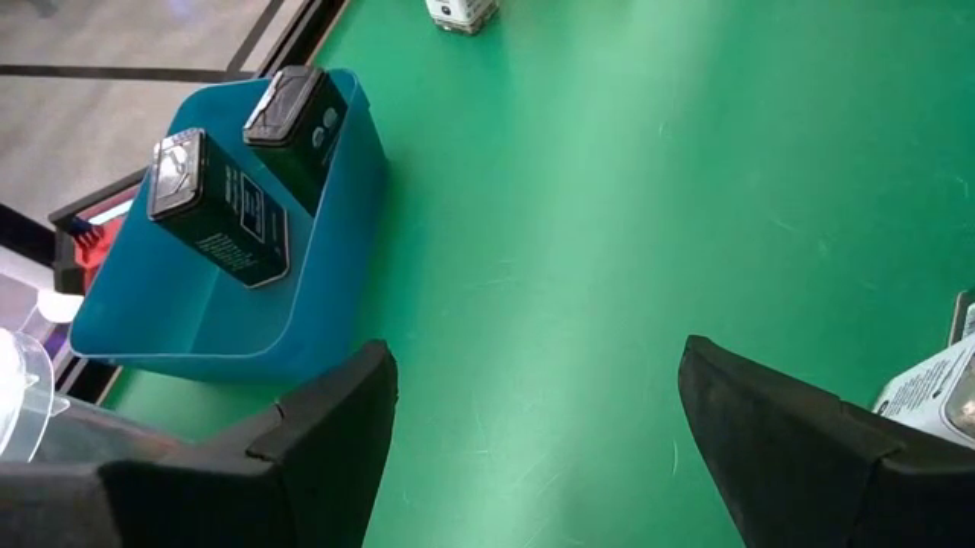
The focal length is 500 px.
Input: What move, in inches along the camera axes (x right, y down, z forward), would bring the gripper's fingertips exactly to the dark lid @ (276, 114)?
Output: (-5.0, -4.3, 6.2)
